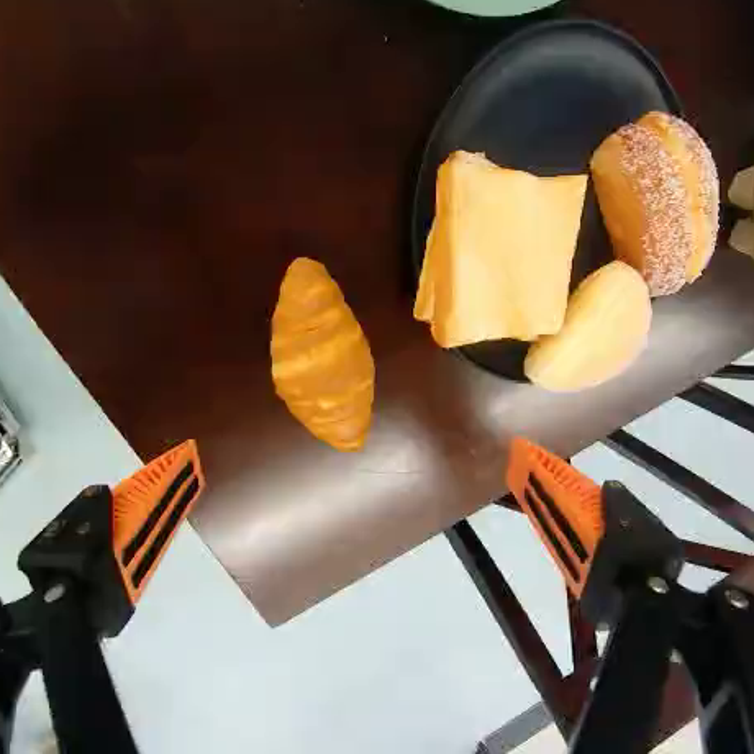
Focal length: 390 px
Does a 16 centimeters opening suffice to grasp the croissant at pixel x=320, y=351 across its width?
Yes.
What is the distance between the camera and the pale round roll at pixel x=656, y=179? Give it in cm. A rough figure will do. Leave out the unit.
27
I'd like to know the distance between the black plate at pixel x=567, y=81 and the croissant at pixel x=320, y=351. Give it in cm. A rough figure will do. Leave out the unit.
26
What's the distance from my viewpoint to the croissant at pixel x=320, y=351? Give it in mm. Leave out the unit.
244
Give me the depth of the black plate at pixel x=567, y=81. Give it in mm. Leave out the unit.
271
